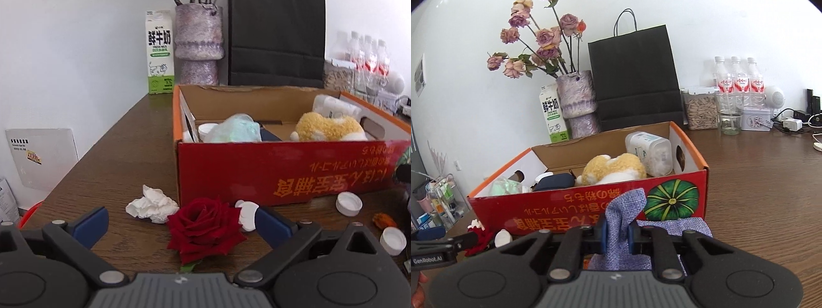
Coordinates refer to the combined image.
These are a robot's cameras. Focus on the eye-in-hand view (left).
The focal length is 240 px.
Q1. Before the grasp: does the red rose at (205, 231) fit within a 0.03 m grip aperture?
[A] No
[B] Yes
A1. [A]

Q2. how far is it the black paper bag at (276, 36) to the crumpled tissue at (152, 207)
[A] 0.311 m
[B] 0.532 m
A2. [B]

